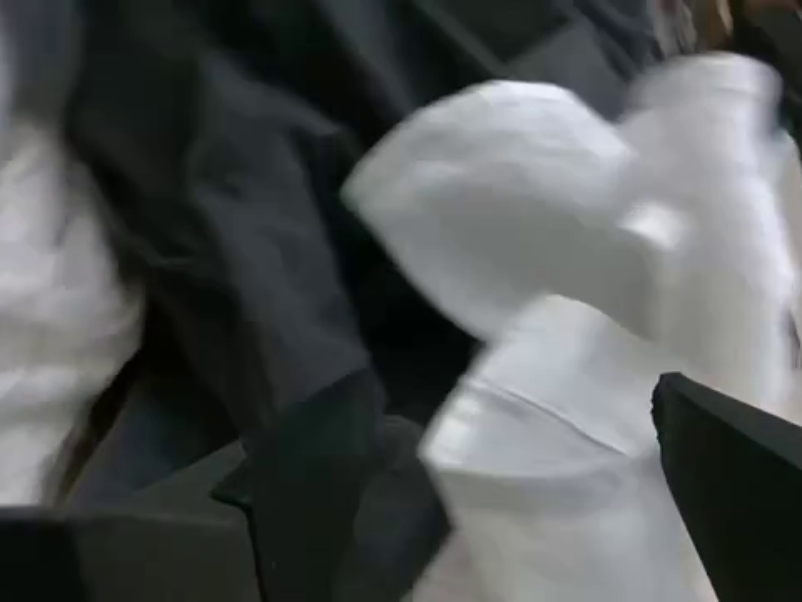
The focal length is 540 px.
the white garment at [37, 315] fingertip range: 15 centimetres
